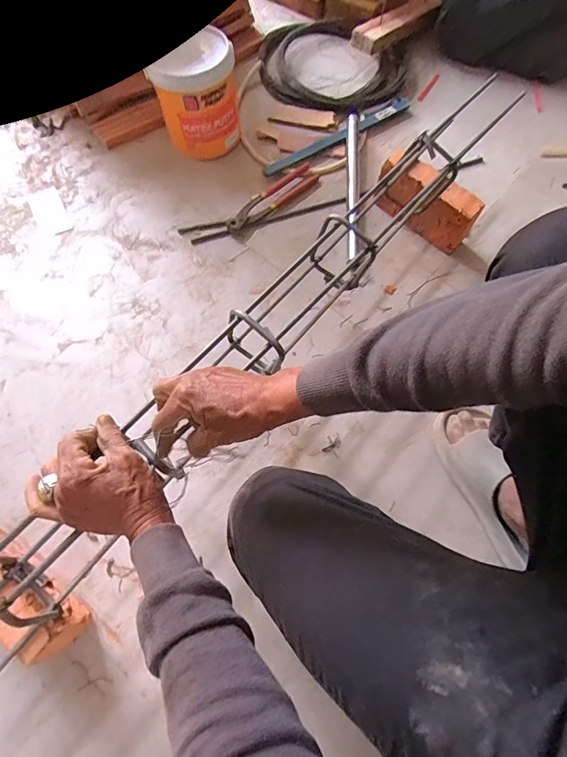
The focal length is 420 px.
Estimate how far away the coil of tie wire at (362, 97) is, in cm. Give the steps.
Edge pixels: (259, 51), (406, 79)
Actual span: about 34.4 cm
Span in the image = sqrt((406 - 259)^2 + (79 - 51)^2) = 150 px
Distance = focal length * actual span / span in the image = 420 * 34.4 / 150 = 96.3 cm
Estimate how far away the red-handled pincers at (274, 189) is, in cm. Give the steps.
Edge pixels: (228, 231), (312, 172)
Actual span: about 20.0 cm
Span in the image = sqrt((312 - 228)^2 + (231 - 172)^2) = 103 px
Distance = focal length * actual span / span in the image = 420 * 20.0 / 103 = 81.6 cm
